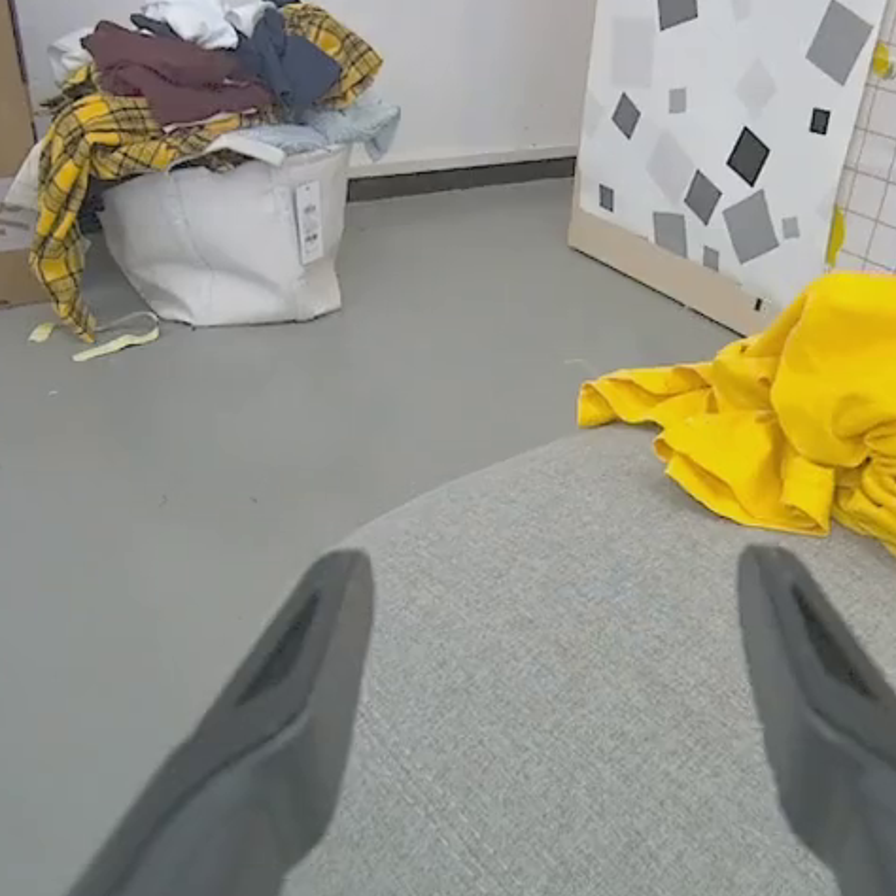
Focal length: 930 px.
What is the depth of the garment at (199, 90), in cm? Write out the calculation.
True size ≈ 20.8 cm
Edge pixels: (95, 62), (264, 108)
Apparent size = sqrt((264 - 95)^2 + (108 - 62)^2) = 175 px
Depth = focal length * true size / apparent size = 930 * 20.8 / 175 = 110.5 cm
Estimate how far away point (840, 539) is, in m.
0.36
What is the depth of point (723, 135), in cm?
131.3
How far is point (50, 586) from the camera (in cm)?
87.5
